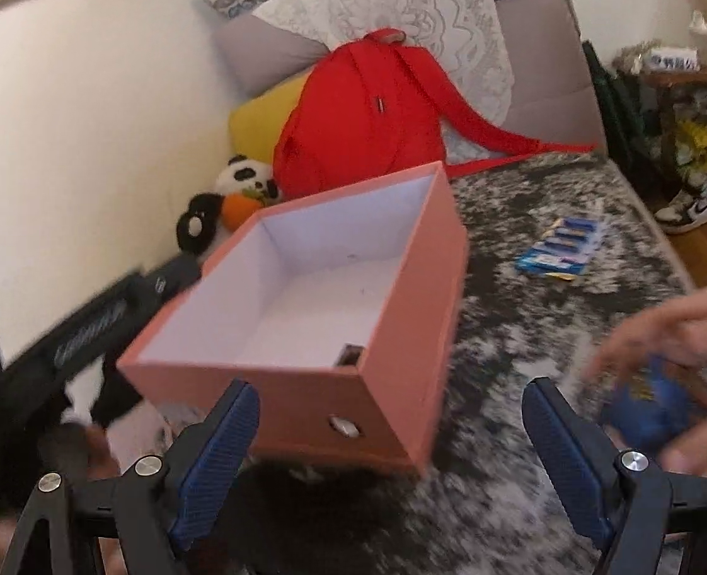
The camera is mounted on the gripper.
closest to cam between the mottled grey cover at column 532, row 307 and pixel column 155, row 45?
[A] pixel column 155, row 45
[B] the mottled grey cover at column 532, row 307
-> B
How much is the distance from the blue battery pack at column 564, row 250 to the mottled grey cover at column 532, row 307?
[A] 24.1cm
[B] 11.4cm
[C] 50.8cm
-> B
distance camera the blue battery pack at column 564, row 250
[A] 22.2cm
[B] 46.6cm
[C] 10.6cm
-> B
